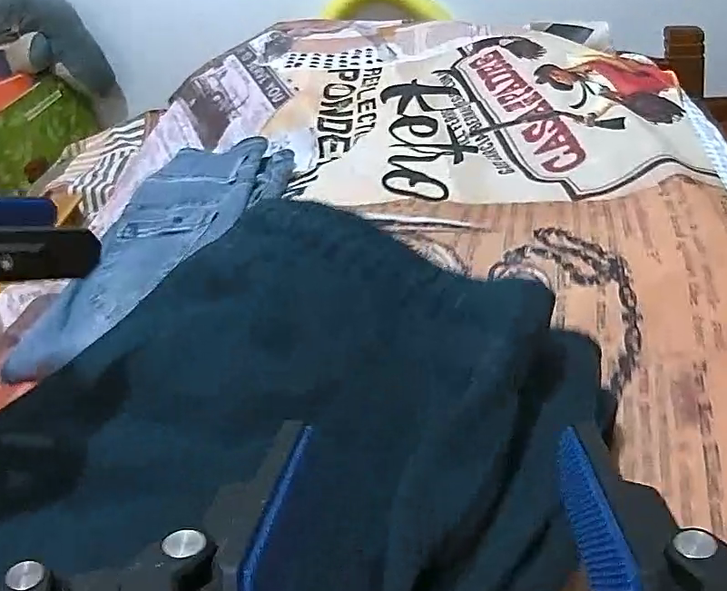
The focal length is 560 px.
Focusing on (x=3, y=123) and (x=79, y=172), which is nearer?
(x=79, y=172)

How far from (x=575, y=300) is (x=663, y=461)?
0.10 m

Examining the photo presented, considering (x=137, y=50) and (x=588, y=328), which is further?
(x=137, y=50)

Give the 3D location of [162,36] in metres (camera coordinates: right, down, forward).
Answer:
(-0.653, -0.803, 1.554)

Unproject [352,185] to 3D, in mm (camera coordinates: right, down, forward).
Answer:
(-10, -93, 470)

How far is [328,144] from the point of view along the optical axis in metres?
0.61

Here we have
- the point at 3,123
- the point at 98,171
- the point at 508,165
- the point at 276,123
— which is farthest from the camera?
the point at 3,123

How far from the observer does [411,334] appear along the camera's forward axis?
7.89 inches

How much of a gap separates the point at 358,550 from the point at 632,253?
251mm

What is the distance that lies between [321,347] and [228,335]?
0.128 ft

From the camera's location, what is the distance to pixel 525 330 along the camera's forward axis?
0.618 feet

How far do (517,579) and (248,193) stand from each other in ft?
1.45

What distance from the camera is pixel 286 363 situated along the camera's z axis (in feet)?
0.66

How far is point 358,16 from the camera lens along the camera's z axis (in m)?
1.42

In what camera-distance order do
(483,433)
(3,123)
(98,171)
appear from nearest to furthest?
(483,433) → (98,171) → (3,123)

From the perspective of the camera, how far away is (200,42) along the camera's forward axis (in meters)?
1.56

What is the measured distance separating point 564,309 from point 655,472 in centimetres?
10.5

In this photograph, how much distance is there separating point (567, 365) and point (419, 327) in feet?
0.19

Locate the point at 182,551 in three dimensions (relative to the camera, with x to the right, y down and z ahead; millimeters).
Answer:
(-28, 38, 75)

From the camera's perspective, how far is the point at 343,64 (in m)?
0.70

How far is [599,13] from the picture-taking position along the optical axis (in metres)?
1.31

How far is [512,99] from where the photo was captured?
52.6 centimetres

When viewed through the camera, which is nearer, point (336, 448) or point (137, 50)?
point (336, 448)
